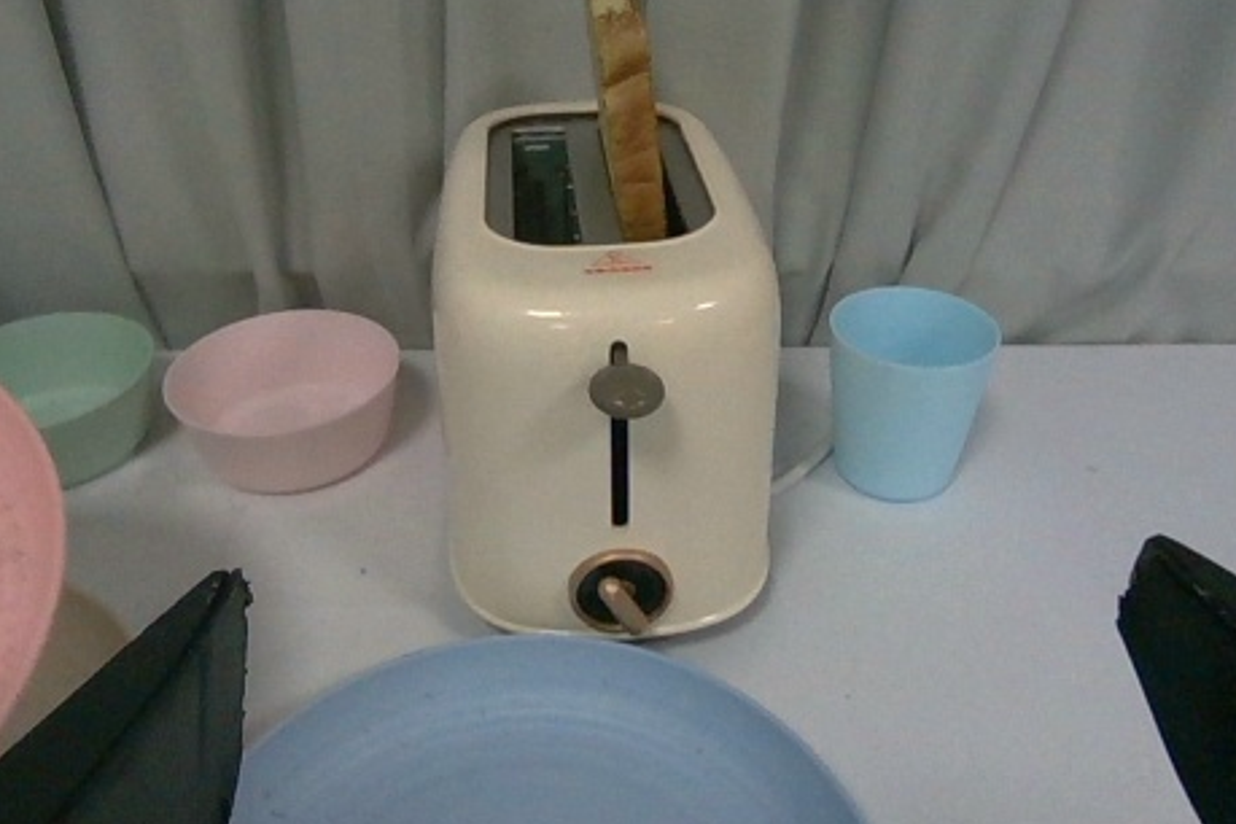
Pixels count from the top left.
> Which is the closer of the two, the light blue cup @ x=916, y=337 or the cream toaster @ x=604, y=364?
The cream toaster
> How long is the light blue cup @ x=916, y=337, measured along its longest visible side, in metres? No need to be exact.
Approx. 0.10 m
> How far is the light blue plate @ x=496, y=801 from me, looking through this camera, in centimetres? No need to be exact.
Approx. 37 cm
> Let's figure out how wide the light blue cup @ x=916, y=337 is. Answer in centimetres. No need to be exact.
Approx. 6 cm
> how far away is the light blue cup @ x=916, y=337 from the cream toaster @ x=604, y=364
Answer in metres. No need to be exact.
Approx. 0.23 m
